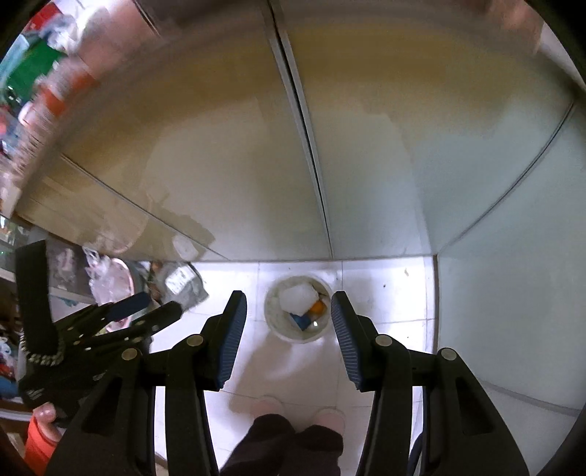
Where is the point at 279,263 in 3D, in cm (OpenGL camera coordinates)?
(-2.5, -7.4, -77.4)

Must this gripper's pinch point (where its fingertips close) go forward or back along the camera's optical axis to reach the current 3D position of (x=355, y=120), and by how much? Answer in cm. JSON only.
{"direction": "forward", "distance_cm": 3.4}

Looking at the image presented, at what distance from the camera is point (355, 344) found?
0.243 feet

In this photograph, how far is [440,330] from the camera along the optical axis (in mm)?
554

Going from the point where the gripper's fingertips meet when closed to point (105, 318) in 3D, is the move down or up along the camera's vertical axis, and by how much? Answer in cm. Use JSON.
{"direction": "down", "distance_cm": 4.1}

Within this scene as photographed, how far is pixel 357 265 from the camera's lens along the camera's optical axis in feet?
2.309

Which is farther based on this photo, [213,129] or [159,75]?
[213,129]

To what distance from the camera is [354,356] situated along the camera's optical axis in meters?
0.071

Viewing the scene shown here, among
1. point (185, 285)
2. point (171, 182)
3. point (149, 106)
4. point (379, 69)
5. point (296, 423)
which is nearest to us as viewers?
point (379, 69)

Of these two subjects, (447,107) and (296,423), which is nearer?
(447,107)

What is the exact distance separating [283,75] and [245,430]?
3.186 feet

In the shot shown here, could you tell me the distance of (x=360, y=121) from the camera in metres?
0.163

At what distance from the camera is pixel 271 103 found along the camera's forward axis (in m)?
0.151

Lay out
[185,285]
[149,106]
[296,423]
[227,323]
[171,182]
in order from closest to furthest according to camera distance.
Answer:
[227,323]
[149,106]
[171,182]
[296,423]
[185,285]

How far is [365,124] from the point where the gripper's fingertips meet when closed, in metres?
0.157

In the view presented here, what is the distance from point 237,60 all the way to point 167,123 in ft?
0.306

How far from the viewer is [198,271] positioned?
33.35 inches

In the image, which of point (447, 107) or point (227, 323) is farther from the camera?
point (447, 107)

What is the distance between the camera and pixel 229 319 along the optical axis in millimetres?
88

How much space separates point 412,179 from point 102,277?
105.4cm

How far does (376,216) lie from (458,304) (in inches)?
15.22

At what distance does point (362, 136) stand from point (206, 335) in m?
0.195

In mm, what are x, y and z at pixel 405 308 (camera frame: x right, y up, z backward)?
(381, -212, -625)

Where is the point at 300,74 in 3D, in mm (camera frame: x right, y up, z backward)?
(10, 114, -123)

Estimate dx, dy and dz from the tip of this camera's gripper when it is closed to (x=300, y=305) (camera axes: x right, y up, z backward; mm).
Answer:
(38, -141, -483)

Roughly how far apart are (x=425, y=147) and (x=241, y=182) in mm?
216

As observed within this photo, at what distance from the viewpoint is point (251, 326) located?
28.97 inches
